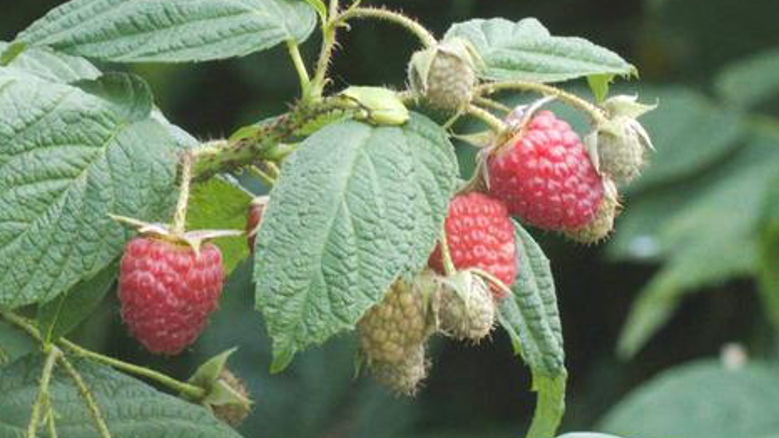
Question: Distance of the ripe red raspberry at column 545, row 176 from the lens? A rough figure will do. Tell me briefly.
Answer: That's 44 centimetres.

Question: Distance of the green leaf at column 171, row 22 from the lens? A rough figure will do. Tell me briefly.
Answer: That's 45 centimetres.

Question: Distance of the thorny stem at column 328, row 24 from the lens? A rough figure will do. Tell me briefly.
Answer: That's 45 centimetres.

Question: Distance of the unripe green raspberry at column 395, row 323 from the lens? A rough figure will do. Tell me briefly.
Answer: That's 43 centimetres.

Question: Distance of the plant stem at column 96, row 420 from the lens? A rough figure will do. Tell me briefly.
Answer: That's 44 centimetres.

